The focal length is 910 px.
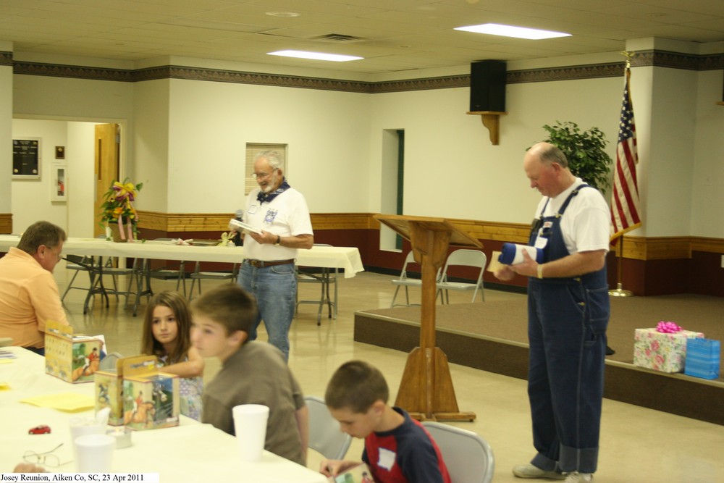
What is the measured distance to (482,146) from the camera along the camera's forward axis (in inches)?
482

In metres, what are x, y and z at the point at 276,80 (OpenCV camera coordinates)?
(-1.23, -2.33, 13.12)

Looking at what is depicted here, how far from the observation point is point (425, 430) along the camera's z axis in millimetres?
2645

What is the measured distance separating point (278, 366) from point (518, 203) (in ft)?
30.3

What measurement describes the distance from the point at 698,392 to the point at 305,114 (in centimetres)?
872

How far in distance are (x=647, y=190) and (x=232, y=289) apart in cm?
792

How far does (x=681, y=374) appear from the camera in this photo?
5.82 metres

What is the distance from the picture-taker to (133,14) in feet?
29.2

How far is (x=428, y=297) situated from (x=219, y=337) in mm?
2665

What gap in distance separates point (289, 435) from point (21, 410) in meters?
0.93

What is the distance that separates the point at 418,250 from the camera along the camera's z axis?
5.30m

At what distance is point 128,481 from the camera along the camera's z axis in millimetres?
2260

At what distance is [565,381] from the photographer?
4.18m

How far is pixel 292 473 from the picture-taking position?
2.40 m

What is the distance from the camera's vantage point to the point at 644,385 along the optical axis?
19.8 feet

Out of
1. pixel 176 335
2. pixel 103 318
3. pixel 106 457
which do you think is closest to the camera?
pixel 106 457

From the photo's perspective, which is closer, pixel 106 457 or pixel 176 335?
pixel 106 457

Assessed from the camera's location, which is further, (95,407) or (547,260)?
(547,260)

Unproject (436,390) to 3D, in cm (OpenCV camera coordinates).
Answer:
(45, 90, 546)

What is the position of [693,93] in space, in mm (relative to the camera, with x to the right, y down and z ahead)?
(3721, -1659, 10195)

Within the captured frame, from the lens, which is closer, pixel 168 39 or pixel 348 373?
pixel 348 373

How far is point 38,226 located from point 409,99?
9607 mm

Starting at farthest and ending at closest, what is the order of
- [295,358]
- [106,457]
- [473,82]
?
1. [473,82]
2. [295,358]
3. [106,457]
